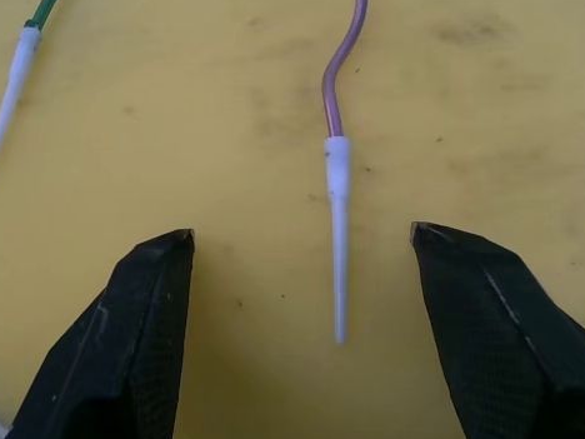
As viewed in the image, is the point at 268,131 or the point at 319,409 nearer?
the point at 319,409

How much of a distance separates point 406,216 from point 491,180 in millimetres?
23

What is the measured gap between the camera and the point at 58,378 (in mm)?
63

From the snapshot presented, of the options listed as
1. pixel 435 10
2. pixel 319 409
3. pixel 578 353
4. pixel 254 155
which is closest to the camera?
pixel 578 353

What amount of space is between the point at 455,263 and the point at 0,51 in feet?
0.401

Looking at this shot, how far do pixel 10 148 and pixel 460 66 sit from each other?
0.378ft

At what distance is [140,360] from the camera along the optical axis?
0.065 metres

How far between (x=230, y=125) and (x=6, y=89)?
0.058 m

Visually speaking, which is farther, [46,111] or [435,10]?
[435,10]

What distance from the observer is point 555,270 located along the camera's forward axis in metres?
0.108

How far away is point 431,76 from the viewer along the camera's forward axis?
0.414ft

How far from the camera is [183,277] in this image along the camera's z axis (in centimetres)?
9.7

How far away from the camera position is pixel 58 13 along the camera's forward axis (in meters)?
0.127

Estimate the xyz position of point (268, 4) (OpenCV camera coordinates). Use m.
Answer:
(-0.007, -0.060, 0.133)

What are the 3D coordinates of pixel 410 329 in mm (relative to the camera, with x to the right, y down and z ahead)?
(23, 22, 99)

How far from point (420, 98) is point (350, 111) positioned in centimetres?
1.9

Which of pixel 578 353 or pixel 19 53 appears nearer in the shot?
pixel 578 353

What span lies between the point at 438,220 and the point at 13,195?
0.314 feet

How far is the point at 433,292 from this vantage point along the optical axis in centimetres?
10.0

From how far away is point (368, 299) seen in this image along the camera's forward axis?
102 mm

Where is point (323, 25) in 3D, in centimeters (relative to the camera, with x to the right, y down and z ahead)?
(0.8, -5.3, 13.0)

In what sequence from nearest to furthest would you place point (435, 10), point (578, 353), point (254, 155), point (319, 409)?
point (578, 353) → point (319, 409) → point (254, 155) → point (435, 10)

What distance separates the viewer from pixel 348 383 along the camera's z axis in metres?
0.094
